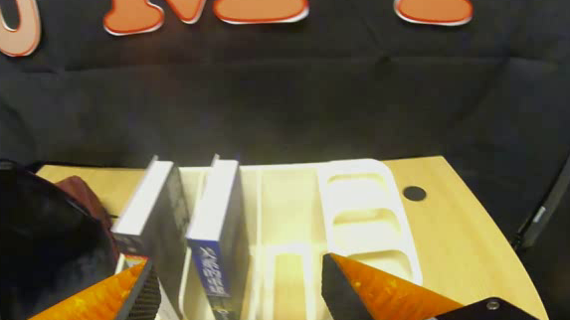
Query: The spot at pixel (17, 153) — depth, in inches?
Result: Approx. 26.8 inches
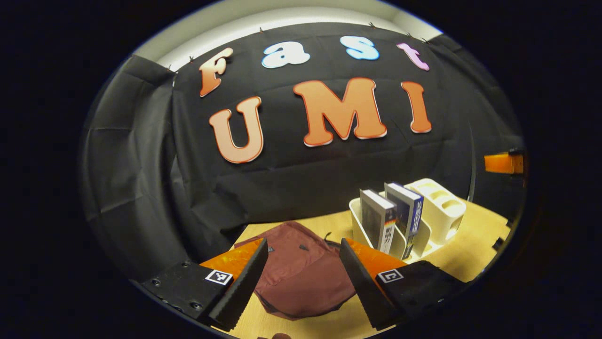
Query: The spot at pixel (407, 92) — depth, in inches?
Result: Approx. 20.1 inches
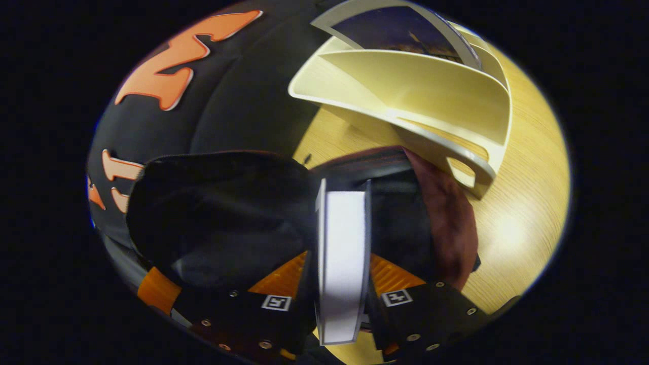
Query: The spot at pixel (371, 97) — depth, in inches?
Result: Approx. 9.1 inches
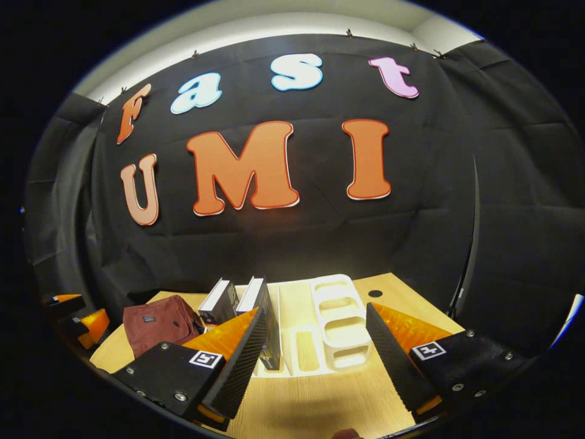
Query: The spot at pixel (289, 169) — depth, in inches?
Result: Approx. 24.7 inches
